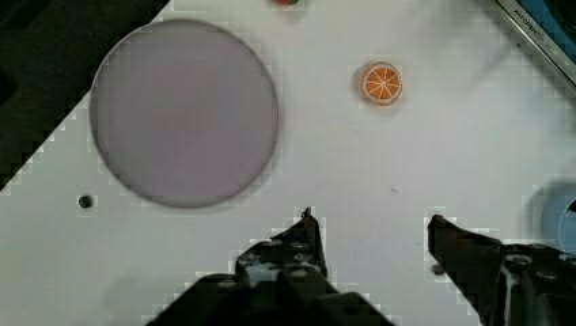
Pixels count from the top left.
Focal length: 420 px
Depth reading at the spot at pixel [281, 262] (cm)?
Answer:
about 11.9 cm
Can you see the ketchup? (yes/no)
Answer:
no
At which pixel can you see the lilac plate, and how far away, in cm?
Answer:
[184, 113], 49.1 cm
